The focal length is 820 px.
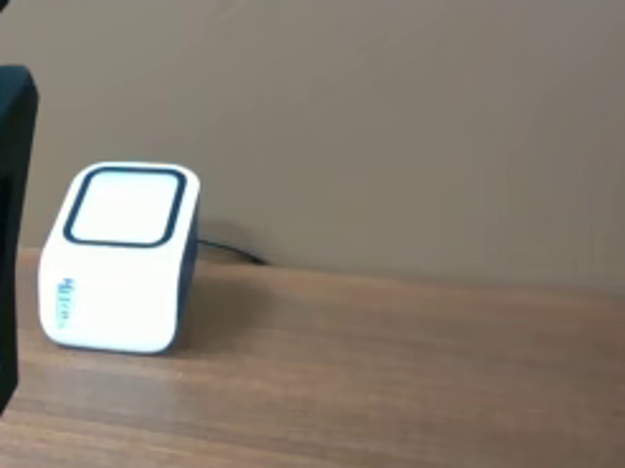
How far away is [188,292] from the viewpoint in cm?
55.0

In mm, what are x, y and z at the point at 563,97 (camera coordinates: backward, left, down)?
(-597, -158, -88)

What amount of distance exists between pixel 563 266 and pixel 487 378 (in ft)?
0.517

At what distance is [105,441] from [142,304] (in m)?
0.102

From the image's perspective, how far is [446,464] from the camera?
43.3cm

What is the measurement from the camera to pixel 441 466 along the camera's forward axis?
0.430 metres

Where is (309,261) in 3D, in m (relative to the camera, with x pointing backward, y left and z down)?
(-0.655, 0.005, 0.022)

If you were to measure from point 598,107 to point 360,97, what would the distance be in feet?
0.494

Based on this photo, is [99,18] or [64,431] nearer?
[64,431]

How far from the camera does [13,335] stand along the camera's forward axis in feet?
0.590

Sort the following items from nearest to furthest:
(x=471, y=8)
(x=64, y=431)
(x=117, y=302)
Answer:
(x=64, y=431) → (x=117, y=302) → (x=471, y=8)

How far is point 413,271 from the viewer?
0.652 metres

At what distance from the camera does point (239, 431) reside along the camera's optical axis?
1.449 ft

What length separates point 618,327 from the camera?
0.591m

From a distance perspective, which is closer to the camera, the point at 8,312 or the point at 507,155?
the point at 8,312

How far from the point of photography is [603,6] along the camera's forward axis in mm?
574

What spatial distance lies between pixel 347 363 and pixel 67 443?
7.28 inches

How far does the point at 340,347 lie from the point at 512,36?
9.09 inches

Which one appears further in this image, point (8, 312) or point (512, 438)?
point (512, 438)

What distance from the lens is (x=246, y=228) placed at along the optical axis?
64.9cm

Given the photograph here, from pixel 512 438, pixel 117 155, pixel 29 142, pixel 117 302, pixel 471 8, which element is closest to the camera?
pixel 29 142

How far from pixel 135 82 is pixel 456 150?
0.235 m

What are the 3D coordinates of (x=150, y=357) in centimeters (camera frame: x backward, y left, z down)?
(-50.7, 10.1, 7.8)
